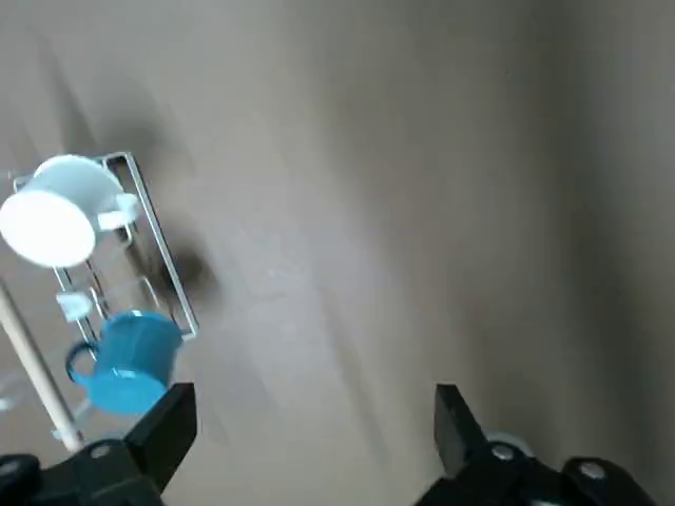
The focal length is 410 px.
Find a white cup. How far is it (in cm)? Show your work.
Position in the image: (74, 200)
Opposite edges: (23, 256), (109, 171)
Size in the image = √((109 − 23)² + (256 − 171)²) = 121 px
True size ≈ 9.6 cm
Depth = focal length × true size / size in the image = 410 × 9.6 / 121 = 32.5 cm
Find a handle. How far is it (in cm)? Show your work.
Position in the image: (124, 213)
Opposite edges: (104, 230), (136, 196)
Size in the image = √((136 − 104)² + (230 − 196)²) = 47 px
True size ≈ 4.0 cm
Depth = focal length × true size / size in the image = 410 × 4.0 / 47 = 34.9 cm
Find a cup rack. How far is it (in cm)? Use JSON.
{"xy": [120, 162], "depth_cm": 45.3}
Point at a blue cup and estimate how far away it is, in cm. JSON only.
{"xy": [134, 352], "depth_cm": 35.8}
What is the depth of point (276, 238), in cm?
48.2
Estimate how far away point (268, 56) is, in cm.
42.7
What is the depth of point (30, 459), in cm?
9.5
